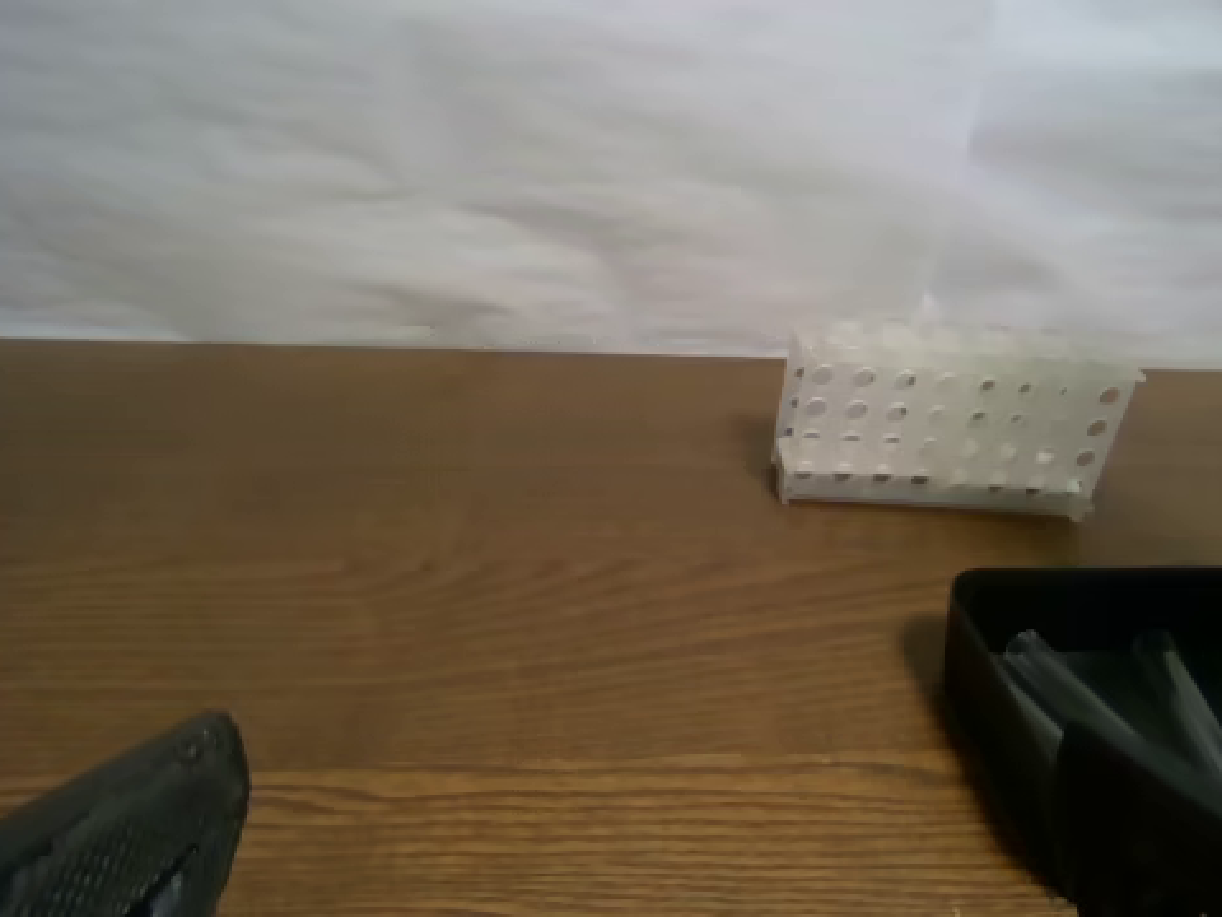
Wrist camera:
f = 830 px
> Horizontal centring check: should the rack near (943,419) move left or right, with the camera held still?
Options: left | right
left
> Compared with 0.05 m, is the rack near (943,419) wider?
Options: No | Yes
Yes
